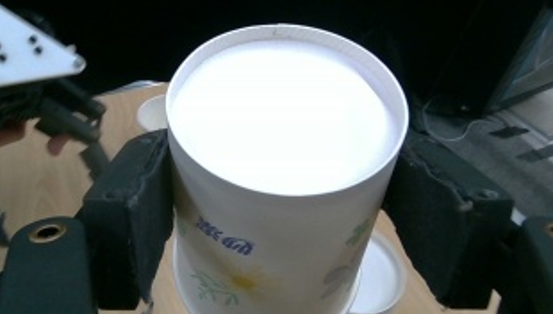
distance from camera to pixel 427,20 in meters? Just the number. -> 1.451
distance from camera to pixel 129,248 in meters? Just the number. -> 0.069
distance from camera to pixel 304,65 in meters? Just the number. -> 0.097
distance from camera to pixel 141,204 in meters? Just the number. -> 0.070
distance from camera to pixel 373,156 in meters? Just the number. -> 0.083
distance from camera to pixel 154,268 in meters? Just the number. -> 0.081
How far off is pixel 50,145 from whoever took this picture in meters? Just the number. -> 0.299
